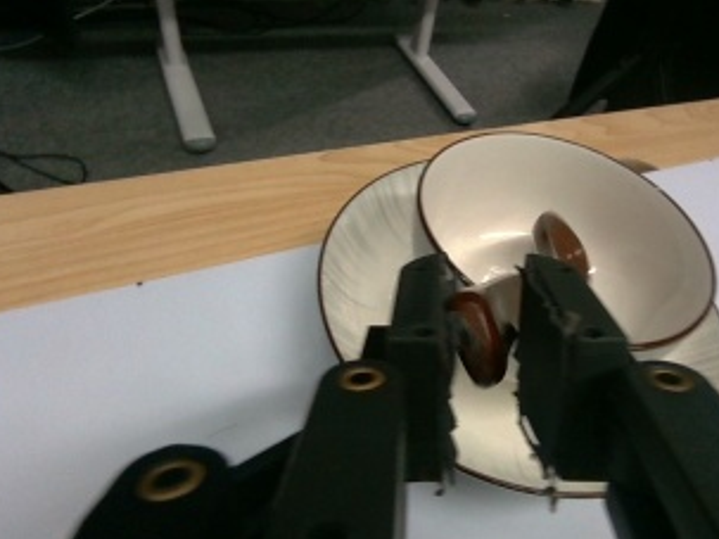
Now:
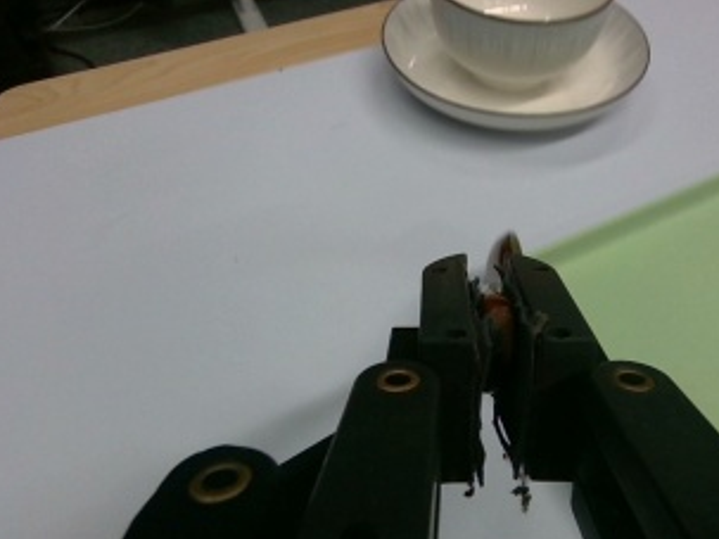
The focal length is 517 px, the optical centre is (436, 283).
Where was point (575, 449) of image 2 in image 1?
on the gripper
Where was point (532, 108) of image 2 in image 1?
hidden
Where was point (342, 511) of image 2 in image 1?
on the gripper
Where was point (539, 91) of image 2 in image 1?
hidden
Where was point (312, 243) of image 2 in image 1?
out of view
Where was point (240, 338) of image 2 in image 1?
out of view
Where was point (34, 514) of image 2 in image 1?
out of view
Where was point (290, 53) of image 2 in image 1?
[173, 228]
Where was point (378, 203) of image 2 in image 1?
out of view
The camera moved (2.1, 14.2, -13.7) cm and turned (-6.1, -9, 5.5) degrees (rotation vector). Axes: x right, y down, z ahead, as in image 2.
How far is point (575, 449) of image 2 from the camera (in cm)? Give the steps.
In image 1: it moves with the camera, so can't triangulate
Depth ≈ 8.3 cm
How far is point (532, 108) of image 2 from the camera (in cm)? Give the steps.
In image 1: hidden, so can't triangulate
Depth ≈ 34.2 cm
